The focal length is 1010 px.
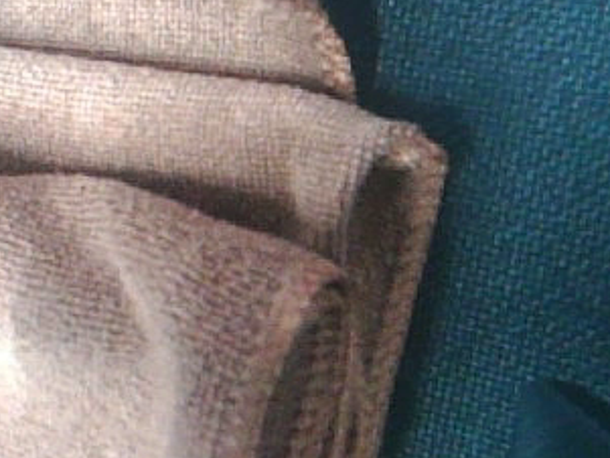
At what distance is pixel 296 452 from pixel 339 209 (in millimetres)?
33

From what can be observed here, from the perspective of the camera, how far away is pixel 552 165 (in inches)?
5.93

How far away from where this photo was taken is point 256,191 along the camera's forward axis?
0.485 feet

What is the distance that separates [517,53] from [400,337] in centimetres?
4.4

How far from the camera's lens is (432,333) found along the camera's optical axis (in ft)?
0.520

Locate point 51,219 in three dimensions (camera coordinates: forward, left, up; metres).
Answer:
(0.140, 0.036, 0.001)

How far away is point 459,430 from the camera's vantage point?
15.9cm

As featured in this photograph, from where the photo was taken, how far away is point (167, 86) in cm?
15.2

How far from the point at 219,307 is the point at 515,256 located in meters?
0.049

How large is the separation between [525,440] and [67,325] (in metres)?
0.059

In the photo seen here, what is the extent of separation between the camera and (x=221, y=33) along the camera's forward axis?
0.154 m

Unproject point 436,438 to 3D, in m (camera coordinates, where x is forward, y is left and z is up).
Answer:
(0.160, -0.020, -0.032)

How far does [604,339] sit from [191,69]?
0.072m

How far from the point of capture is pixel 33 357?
0.137 metres

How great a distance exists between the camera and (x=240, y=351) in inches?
4.93

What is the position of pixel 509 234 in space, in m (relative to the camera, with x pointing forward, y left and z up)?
(0.153, -0.029, -0.001)

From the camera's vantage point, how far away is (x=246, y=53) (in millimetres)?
154
